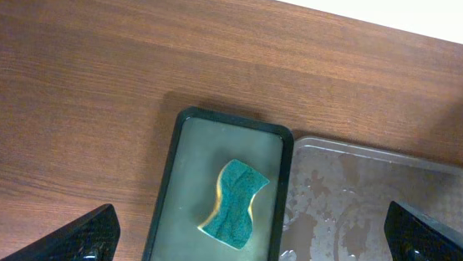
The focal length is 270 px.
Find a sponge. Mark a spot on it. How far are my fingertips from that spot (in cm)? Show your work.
Where the fingertips would meet: pixel (251, 217), depth ≈ 9.5 cm
Sponge: pixel (228, 225), depth ≈ 38.9 cm
Forward = object depth - fingertip depth = 38.9 - 9.5 = 29.4 cm
Right of the fingertips ≈ -3.5 cm
Down from the fingertips ≈ 11.5 cm
Total distance = √(forward² + right² + down²) = √(29.4² + (-3.5)² + 11.5²) = 31.8 cm
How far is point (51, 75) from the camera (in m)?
0.426
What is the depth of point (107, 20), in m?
0.468
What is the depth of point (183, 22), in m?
0.498
